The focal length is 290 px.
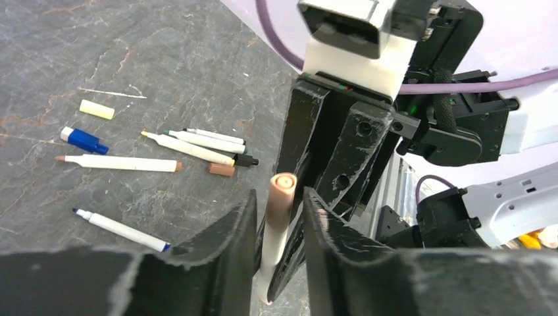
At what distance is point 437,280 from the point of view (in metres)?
0.03

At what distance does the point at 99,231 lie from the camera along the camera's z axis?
0.808 feet

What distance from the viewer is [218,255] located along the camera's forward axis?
0.220 ft

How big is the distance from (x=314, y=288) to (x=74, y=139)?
11.05 inches

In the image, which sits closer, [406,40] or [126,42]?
[406,40]

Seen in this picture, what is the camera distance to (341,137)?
0.514 feet

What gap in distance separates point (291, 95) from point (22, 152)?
0.25m

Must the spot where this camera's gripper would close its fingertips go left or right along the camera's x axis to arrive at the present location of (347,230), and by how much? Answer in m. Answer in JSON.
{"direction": "right", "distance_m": 0.023}

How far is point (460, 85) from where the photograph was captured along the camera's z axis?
21.4cm

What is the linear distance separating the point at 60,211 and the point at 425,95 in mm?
317

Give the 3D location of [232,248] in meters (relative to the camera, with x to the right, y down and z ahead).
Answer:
(-0.014, 0.024, 0.076)

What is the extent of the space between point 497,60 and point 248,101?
454mm

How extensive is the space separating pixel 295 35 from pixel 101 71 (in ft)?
1.33

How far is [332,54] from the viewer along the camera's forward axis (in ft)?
0.55

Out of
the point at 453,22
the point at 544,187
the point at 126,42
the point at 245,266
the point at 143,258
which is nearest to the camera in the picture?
the point at 143,258

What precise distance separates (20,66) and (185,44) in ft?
0.73

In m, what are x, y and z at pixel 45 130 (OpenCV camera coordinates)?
(-0.225, -0.027, 0.266)

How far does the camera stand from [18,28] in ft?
1.01

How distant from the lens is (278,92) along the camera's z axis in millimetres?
537

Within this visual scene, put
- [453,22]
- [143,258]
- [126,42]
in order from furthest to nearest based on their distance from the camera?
[126,42] → [453,22] → [143,258]

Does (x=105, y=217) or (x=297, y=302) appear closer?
(x=105, y=217)

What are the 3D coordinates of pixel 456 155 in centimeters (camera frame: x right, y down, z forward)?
(14.2, -0.3, 23.1)

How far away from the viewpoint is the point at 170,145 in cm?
33.0

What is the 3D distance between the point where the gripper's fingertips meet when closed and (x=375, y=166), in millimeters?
75

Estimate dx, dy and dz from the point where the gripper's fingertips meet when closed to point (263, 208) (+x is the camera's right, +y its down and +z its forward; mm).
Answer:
(-24, 45, 217)

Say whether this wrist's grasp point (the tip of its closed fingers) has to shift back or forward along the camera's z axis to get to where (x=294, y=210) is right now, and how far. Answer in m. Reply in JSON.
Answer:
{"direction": "forward", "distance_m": 0.027}

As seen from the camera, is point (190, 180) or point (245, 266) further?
point (190, 180)
